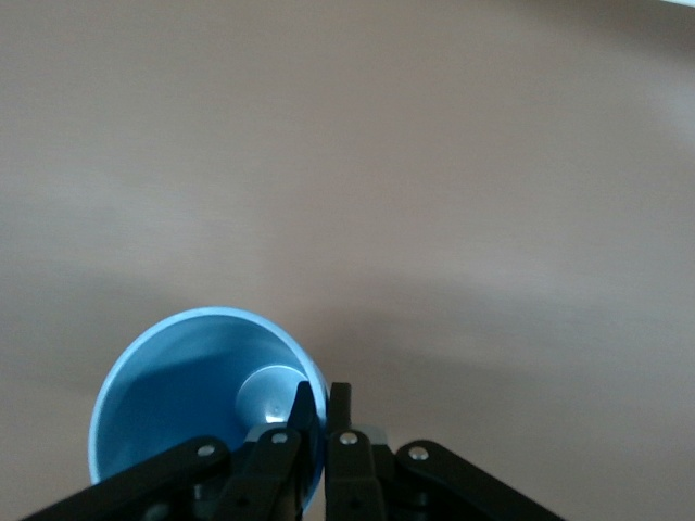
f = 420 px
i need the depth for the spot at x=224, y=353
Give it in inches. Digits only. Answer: 7.4
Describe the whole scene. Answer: A blue cup sits at the lower left, with its open end facing the camera and one side of its rim between two black gripper fingers. The rest of the view is a smooth greyish-beige surface with soft shadows and faint reflections. Nothing else is on the visible part of the surface.
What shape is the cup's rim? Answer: Round
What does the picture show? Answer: A black gripper is holding the rim of a blue cup above a plain, light greyish-beige surface.
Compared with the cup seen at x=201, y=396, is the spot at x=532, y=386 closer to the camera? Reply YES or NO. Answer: NO
